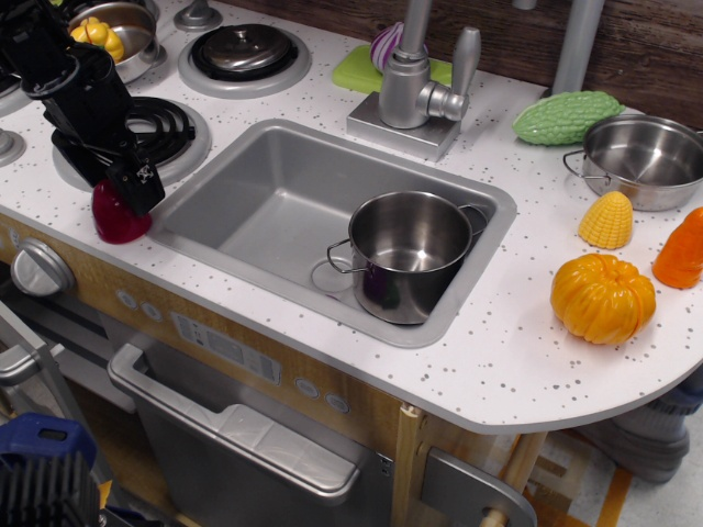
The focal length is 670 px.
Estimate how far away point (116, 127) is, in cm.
45.3
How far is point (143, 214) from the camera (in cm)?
48.4
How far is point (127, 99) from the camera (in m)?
0.461
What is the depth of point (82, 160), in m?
0.501
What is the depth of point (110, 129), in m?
0.454
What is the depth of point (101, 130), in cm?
45.5
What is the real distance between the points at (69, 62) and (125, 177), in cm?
8.0
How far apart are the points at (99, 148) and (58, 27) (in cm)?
7.8
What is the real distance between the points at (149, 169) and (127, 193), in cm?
2.3
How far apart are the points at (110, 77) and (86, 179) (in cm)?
9.8
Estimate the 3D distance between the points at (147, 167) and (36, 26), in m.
0.106
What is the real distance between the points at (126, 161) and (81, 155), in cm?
7.3
